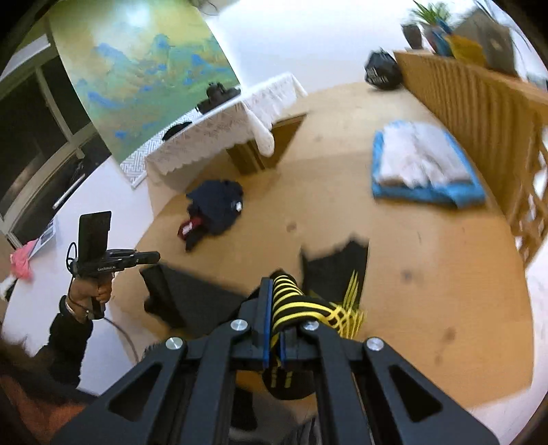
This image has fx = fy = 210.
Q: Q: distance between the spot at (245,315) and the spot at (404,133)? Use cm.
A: 60 cm
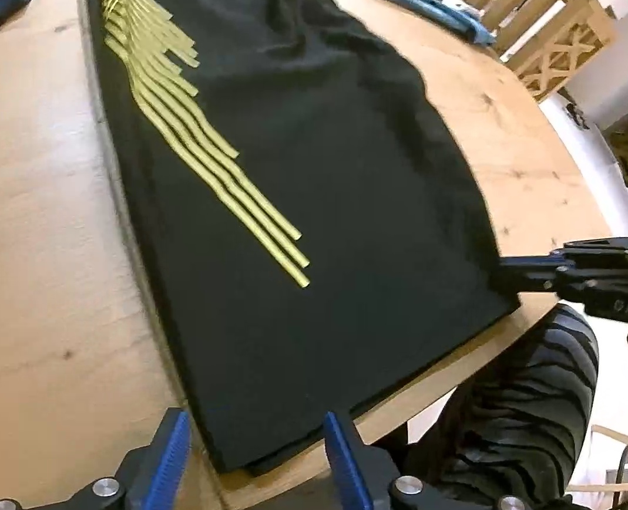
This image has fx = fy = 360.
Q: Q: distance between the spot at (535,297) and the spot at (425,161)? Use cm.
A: 15 cm
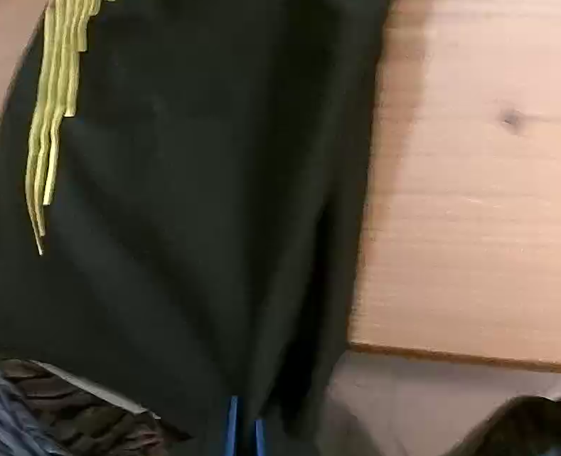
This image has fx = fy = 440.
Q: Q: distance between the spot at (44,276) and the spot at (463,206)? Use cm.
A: 17 cm
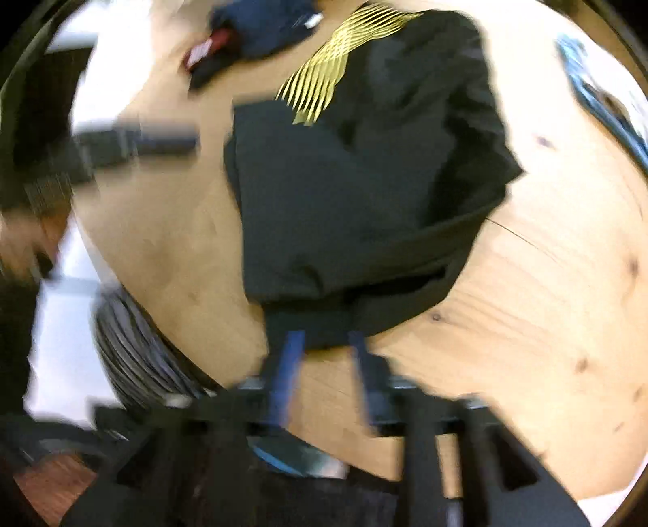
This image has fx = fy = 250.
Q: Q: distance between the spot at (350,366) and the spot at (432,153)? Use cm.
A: 16 cm
